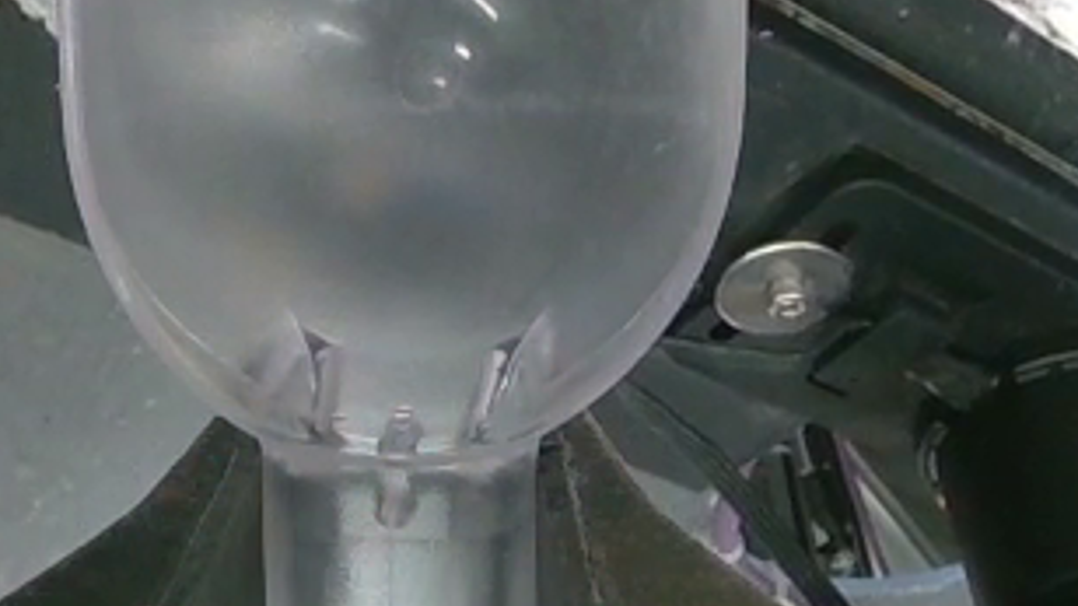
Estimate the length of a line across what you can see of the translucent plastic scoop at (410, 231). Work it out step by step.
Real size ≈ 5.5 cm
Opposite edges: (92, 231), (712, 231)
Size in pixels = 712 − 92 = 620 px
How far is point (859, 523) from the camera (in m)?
0.386
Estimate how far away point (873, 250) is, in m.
0.301
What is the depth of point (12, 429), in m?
0.348
